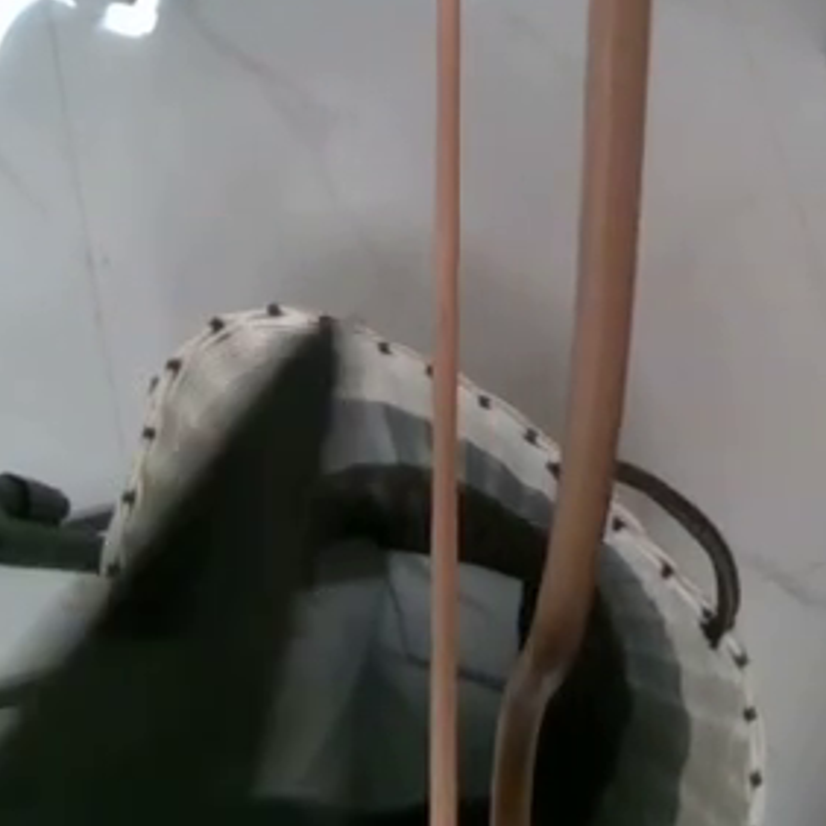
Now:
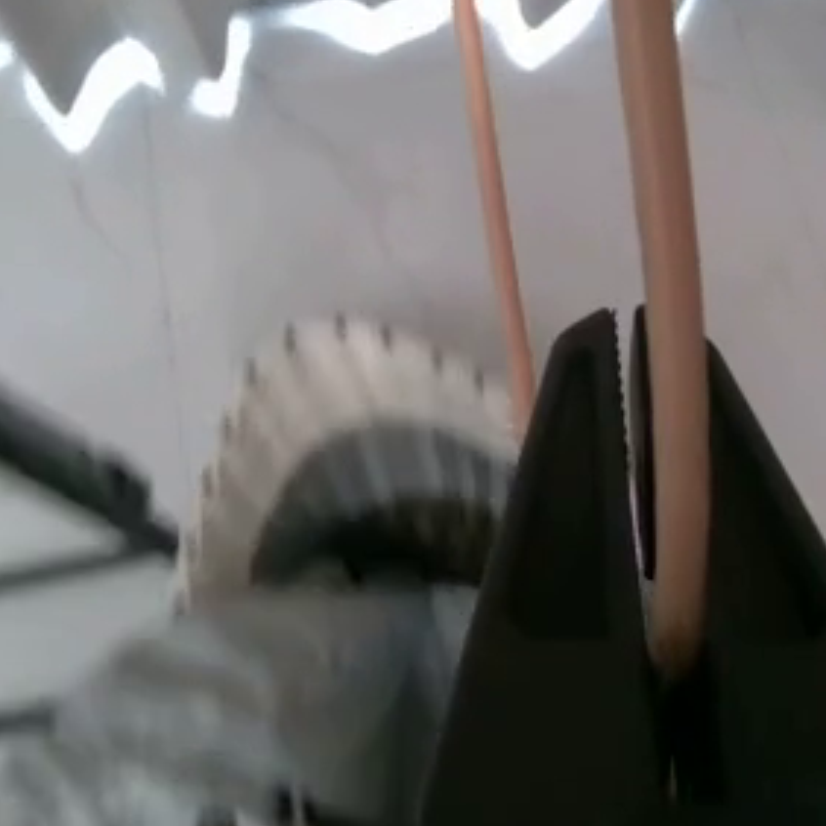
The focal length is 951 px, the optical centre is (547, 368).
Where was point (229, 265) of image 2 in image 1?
[156, 208]
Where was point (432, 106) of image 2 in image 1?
[372, 25]
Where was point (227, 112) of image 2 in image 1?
[144, 32]
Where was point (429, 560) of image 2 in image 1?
[387, 530]
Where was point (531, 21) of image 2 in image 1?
out of view
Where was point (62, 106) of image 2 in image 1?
out of view
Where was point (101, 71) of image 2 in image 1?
out of view
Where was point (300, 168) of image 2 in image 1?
[229, 97]
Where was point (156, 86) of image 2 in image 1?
out of view
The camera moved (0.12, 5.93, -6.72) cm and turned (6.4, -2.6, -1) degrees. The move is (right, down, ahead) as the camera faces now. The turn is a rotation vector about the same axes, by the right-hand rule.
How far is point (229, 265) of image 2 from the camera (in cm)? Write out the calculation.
In image 1: (156, 208)
Lens distortion: small
Corrected for the turn = (156, 208) rotated by (-6.4, 2.6, 1) degrees = (212, 311)
Disparity in y = 311 - 265 = 46 px
Pixels from centre = 311 - 368 = -57 px
Depth = (focal length · move down - pixels from centre · move ahead) / disparity = (951 · 5.93 - (-57) · (-6.72)) / 46 = (5639.43 - 383.04) / 46 = 5256.39 / 46 = 114.3 cm
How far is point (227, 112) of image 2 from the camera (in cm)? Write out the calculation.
In image 1: (144, 32)
Lens distortion: small
Corrected for the turn = (144, 32) rotated by (-6.4, 2.6, 1) degrees = (211, 146)
Disparity in y = 146 - 112 = 34 px
Pixels from centre = 146 - 368 = -222 px
Depth = (focal length · move down - pixels from centre · move ahead) / disparity = (951 · 5.93 - (-222) · (-6.72)) / 34 = (5639.43 - 1491.84) / 34 = 4147.59 / 34 = 122.0 cm
